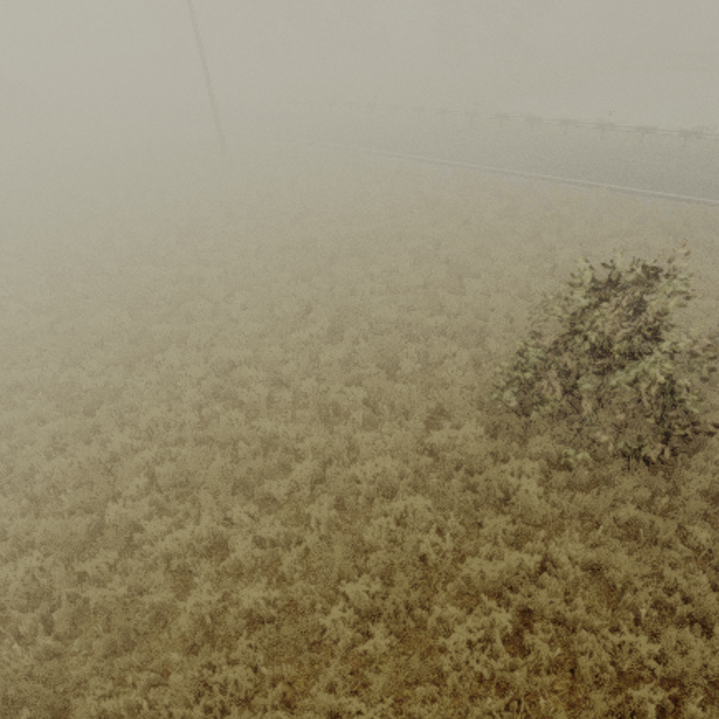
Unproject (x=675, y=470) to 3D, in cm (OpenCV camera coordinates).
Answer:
(544, 192, 873)

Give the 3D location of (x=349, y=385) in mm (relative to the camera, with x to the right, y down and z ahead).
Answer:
(-192, 618, 11681)

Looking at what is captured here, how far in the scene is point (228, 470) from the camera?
9.47 m

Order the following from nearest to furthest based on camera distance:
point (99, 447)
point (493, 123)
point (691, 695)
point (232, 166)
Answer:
point (691, 695)
point (99, 447)
point (232, 166)
point (493, 123)

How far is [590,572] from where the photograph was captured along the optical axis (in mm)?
7376

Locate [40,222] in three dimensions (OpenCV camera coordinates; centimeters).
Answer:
(-1276, -542, 2235)

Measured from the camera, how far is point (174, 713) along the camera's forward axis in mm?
6109

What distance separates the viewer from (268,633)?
6453 mm

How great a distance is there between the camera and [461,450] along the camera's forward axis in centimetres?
915

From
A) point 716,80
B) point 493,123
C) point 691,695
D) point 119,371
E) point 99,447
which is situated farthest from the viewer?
point 716,80

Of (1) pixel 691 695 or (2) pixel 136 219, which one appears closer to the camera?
(1) pixel 691 695

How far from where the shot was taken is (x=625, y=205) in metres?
18.3

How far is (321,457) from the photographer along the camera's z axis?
371 inches

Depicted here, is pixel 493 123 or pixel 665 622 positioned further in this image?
pixel 493 123

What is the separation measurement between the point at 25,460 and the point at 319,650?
673 cm

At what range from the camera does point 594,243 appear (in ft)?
53.3

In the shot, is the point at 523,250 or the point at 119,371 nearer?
the point at 119,371

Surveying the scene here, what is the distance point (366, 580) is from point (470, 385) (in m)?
5.15

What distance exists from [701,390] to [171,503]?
10256 mm

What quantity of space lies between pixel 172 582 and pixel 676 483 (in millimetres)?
8179

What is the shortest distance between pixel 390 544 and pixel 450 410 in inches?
130

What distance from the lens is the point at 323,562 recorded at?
7.53 meters

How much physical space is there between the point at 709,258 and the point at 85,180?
27.0 m
